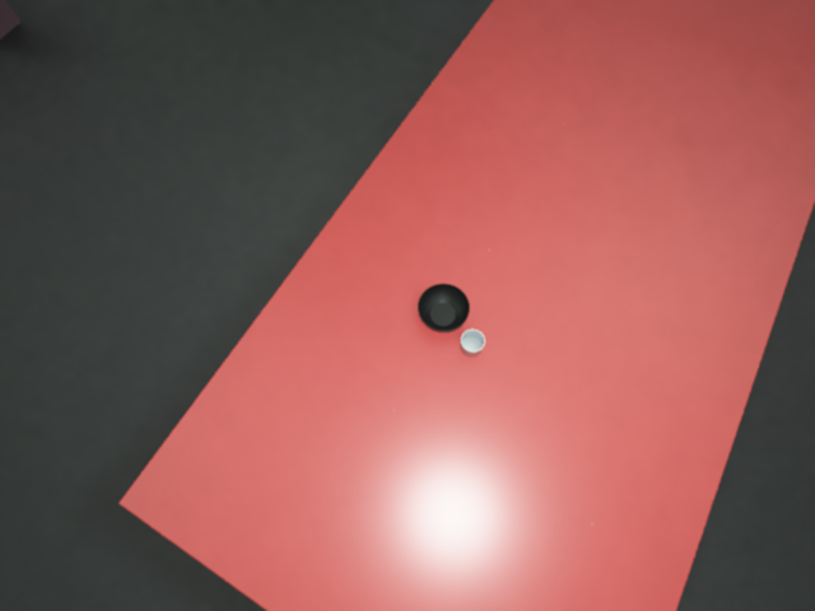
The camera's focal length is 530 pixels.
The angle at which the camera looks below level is 66 deg.
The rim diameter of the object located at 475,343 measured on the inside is 4 cm.
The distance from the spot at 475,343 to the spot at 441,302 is 10 cm.
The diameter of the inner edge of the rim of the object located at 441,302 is 9 cm.
